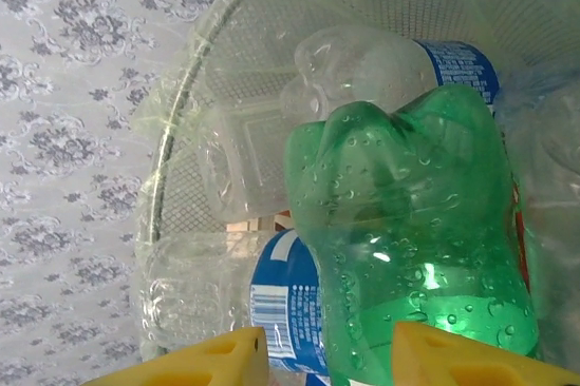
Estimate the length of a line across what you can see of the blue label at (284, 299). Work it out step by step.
True size ≈ 5.6 cm
Opposite edges: (278, 234), (291, 370)
Apparent size = √((291 − 278)² + (370 − 234)²) = 137 px
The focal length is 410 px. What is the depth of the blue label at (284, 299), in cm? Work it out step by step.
Distance = focal length × true size ÷ apparent size = 410 × 5.6 ÷ 137 = 16.8 cm
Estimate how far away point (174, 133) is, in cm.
22.3
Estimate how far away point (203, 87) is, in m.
0.212
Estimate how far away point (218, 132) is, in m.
0.221
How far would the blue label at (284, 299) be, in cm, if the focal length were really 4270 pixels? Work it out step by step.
Distance = focal length × true size ÷ apparent size = 4270 × 5.6 ÷ 137 = 174.5 cm
